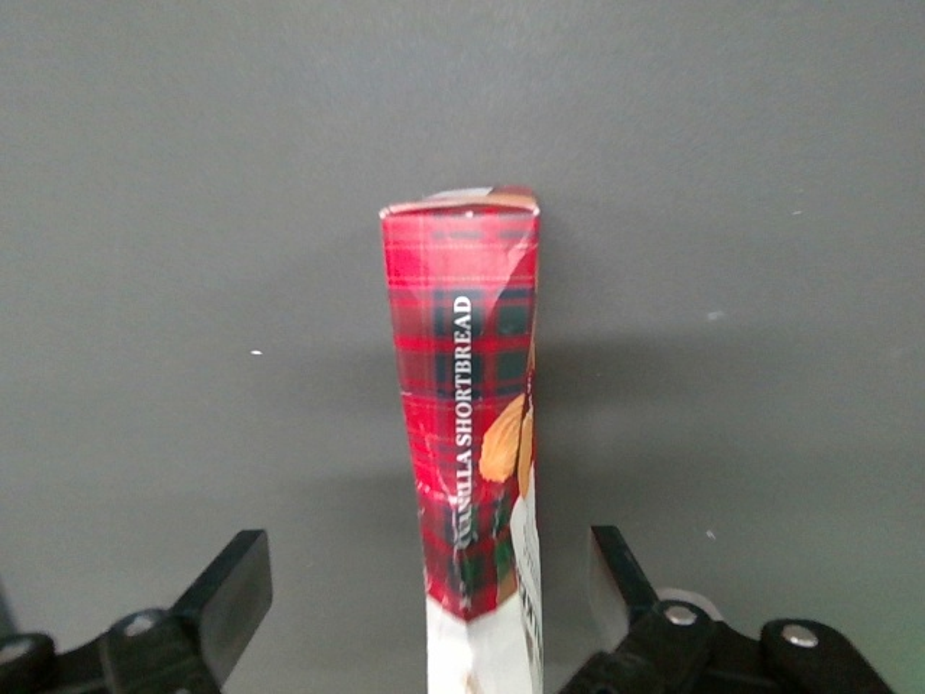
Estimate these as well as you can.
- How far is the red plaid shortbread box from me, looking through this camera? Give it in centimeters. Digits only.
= 14.7
